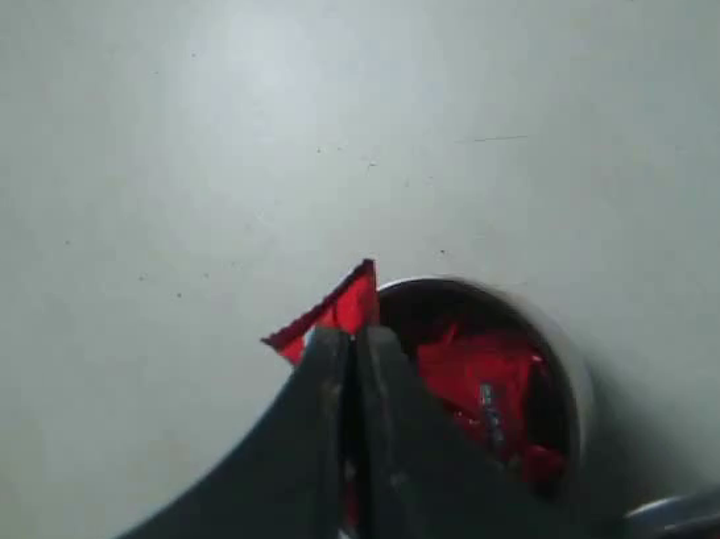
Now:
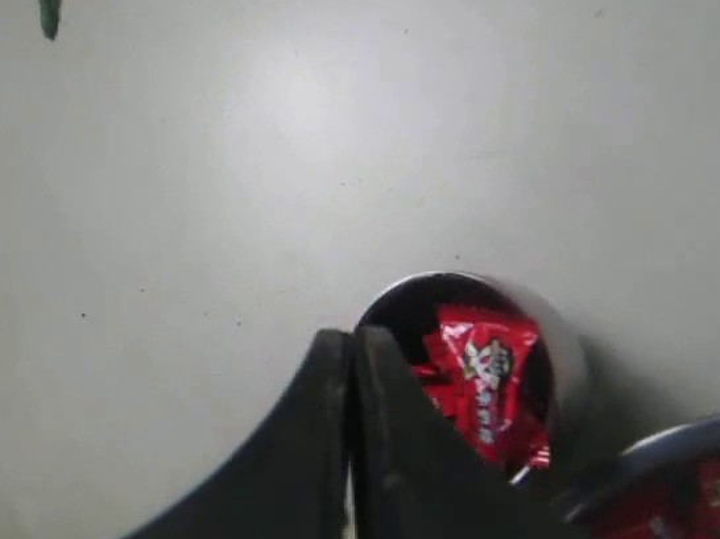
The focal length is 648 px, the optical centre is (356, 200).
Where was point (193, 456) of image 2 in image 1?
[110, 441]
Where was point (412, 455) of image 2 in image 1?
on the gripper
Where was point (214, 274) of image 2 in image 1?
[156, 236]
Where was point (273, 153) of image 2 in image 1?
[240, 104]
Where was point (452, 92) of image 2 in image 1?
[457, 60]
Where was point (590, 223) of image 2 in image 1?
[599, 228]
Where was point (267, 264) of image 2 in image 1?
[219, 231]
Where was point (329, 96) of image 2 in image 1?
[312, 47]
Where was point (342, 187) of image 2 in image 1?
[317, 154]
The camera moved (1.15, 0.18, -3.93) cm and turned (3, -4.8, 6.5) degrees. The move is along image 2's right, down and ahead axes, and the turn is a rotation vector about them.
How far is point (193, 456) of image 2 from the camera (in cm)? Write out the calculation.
Same point in image 1: (110, 441)
Lens distortion: small
Without the rotation = (110, 441) rotated by (-3, 4.8, -6.5) degrees = (196, 497)
Shift in y = 497 - 456 = 41 px
Pixels from centre = 497 - 200 = 297 px
Depth = (focal length * move down - pixels from centre * move ahead) / shift = (648 * 0.18 - 297 * (-3.93)) / 41 = (116.64 - (-1167.21)) / 41 = 1283.85 / 41 = 31.3 cm
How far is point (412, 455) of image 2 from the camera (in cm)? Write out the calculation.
Same point in image 1: it moves with the camera, so can't triangulate
Depth ~ 7.6 cm
